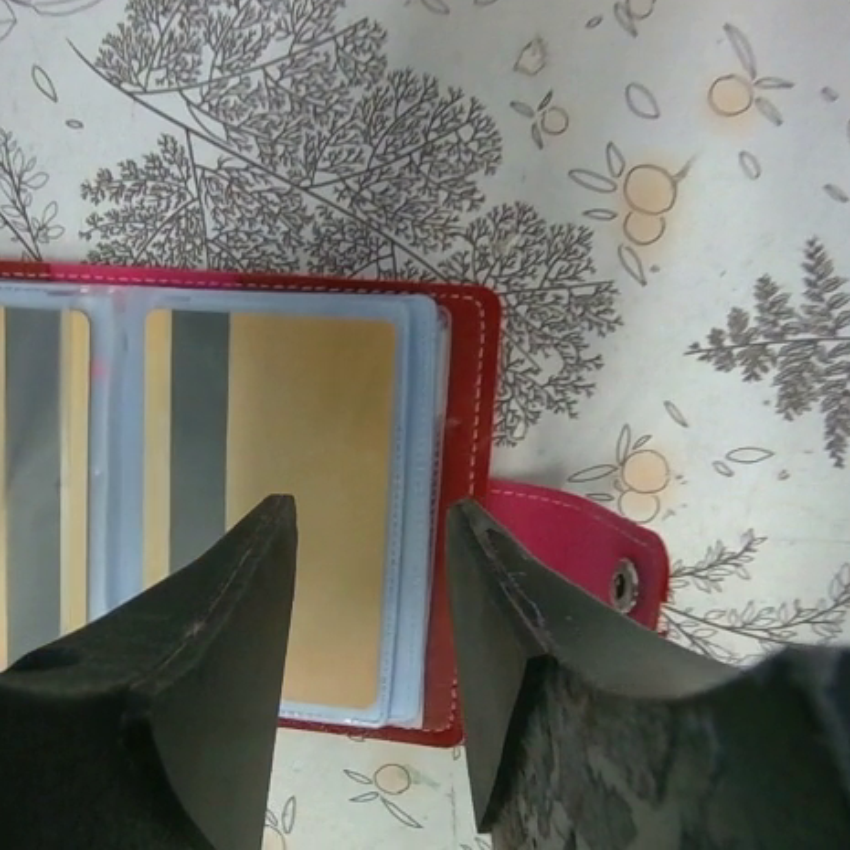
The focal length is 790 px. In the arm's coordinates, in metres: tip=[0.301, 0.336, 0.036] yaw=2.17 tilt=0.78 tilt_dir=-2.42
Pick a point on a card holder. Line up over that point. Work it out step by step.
Card holder: pixel (72, 410)
Where the gripper would land: (382, 494)
Offset right in the image ≈ -0.070 m
Offset up in the image ≈ 0.019 m
Image right, in the arm's axes = (cos(yaw), sin(yaw)) = (cos(2.17), sin(2.17)) = (-0.564, 0.826)
Image up, in the arm's axes = (-sin(yaw), cos(yaw)) = (-0.826, -0.564)
Move = offset right × image right + offset up × image up = -0.070 × (-0.564, 0.826) + 0.019 × (-0.826, -0.564) = (0.024, -0.069) m
New position = tip + move = (0.301, 0.336) + (0.024, -0.069) = (0.325, 0.267) m
Length of the move = √(0.024² + (-0.069)²) = 0.073 m
Lined up before moving (within 0.02 m)? 0.073 ≥ 0.02, so no
